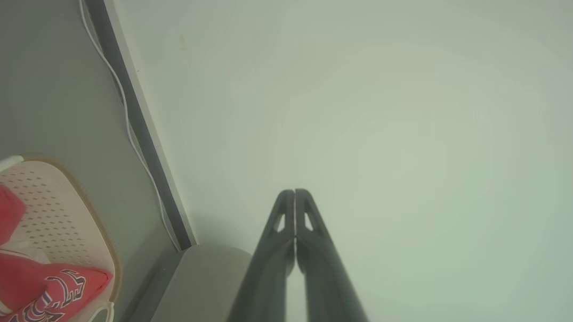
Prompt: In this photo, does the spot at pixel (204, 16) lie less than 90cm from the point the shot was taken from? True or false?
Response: True.

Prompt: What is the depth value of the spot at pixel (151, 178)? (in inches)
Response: About 33.8in from the camera.

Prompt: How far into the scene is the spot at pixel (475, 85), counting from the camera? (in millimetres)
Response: I'd say 644mm.

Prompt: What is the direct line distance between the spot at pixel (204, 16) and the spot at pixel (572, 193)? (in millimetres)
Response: Approximately 1177mm.

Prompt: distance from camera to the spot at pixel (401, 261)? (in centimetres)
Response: It's roughly 92.3cm from the lens.

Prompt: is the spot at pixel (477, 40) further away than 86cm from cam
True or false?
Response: False.

